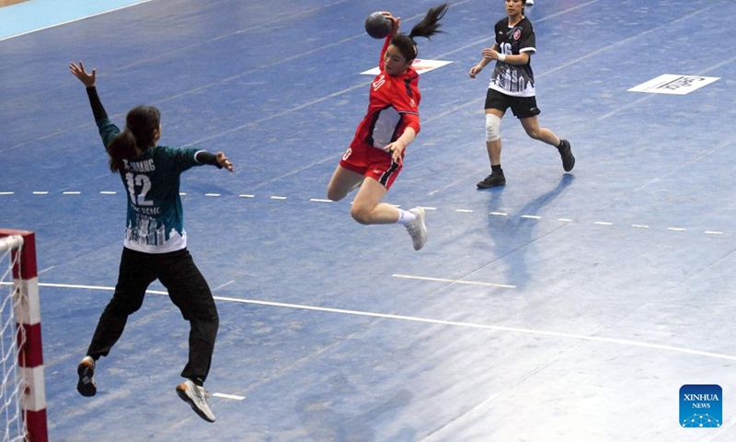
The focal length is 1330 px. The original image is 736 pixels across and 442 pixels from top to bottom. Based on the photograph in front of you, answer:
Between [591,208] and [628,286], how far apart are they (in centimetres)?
221

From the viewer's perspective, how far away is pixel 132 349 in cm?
1044

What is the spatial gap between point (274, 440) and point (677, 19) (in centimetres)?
1431

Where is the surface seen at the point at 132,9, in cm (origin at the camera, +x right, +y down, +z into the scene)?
(-451, -405, 2558)

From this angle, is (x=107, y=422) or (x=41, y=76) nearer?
(x=107, y=422)

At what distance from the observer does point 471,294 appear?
11148mm

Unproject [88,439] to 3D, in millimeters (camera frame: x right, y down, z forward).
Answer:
(-1869, 1463, 8930)

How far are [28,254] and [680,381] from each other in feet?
14.8

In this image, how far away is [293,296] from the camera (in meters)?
11.4

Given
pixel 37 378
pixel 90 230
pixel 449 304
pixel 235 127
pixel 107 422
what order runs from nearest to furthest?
pixel 37 378 → pixel 107 422 → pixel 449 304 → pixel 90 230 → pixel 235 127

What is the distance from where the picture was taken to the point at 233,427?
353 inches

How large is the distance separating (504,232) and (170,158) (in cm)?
486

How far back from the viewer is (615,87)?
17.5 metres

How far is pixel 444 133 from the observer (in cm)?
1606

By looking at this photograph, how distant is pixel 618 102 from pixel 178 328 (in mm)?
7918

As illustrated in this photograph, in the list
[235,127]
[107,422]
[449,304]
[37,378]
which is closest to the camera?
[37,378]

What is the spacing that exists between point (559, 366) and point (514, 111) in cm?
511

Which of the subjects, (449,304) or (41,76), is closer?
(449,304)

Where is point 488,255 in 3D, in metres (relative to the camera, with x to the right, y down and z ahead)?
(1.09, 0.31, 12.06)

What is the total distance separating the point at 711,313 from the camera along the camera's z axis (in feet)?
34.0

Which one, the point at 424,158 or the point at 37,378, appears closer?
the point at 37,378

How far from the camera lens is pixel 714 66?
18.1 m

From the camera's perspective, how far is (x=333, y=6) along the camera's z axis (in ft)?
79.7
